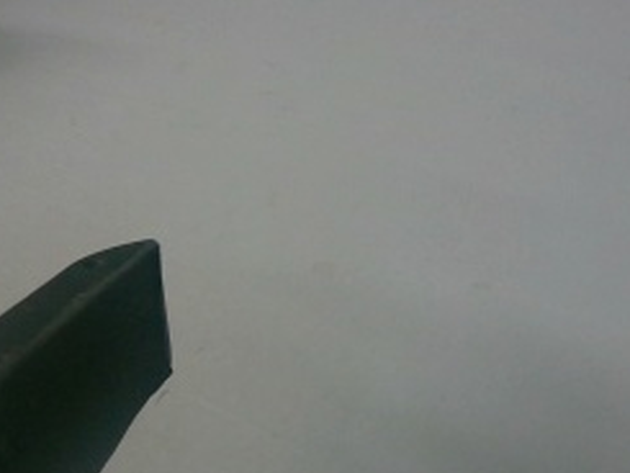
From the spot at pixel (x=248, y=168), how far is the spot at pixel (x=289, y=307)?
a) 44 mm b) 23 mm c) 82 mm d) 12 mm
c) 82 mm
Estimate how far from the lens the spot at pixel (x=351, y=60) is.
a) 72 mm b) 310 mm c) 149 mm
b) 310 mm
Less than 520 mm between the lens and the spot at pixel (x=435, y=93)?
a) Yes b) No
a) Yes
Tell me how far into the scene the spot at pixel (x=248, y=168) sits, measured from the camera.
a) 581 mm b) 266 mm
b) 266 mm
